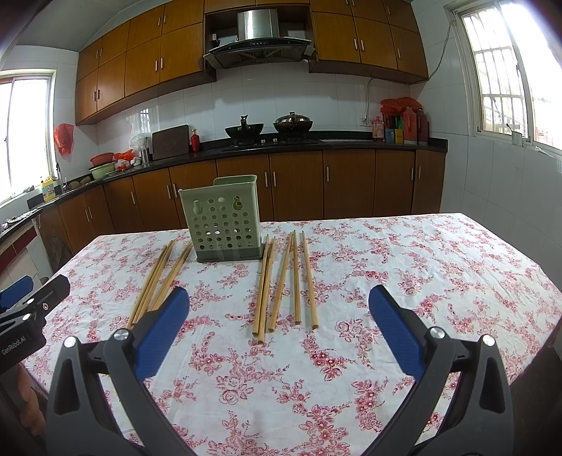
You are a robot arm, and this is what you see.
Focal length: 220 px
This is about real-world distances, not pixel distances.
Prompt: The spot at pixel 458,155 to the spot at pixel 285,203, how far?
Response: 4.9 ft.

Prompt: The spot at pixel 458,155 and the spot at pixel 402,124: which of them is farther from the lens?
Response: The spot at pixel 402,124.

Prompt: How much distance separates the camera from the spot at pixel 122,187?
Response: 4.6 ft.

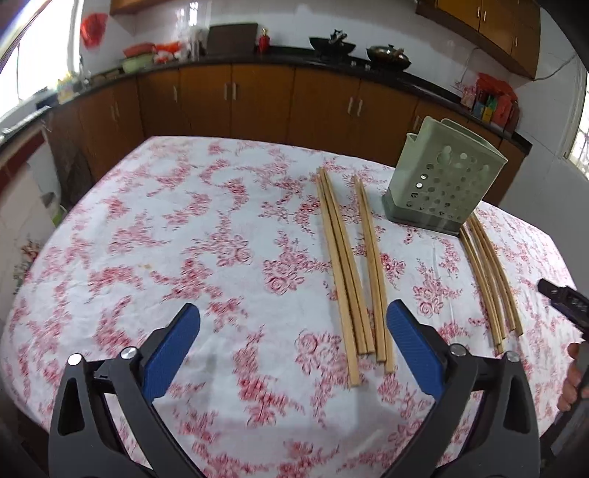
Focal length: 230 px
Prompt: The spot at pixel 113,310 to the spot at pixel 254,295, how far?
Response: 0.4 ft.

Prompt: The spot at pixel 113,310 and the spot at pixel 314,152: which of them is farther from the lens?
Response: The spot at pixel 314,152.

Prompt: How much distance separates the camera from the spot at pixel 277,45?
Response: 4.1 ft.

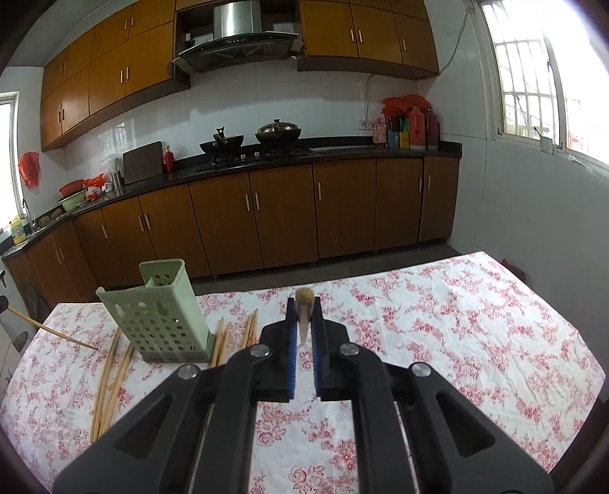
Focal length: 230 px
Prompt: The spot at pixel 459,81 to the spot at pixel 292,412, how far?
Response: 6.6 ft.

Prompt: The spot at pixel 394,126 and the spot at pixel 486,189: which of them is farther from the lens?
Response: The spot at pixel 394,126.

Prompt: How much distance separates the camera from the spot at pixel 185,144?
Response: 5.2 ft.

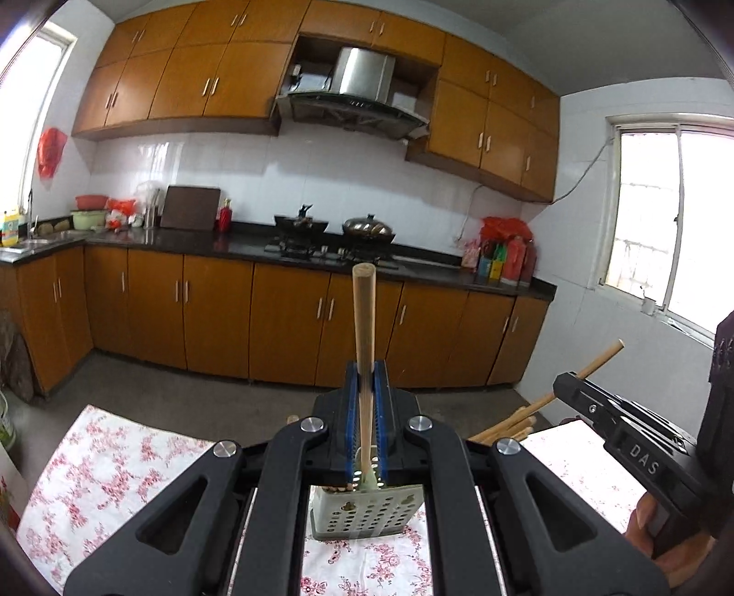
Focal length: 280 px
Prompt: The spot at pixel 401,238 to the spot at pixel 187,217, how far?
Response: 4.8 ft.

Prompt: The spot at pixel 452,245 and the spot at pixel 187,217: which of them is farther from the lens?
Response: The spot at pixel 452,245.

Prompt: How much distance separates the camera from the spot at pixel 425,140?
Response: 4.8 ft.

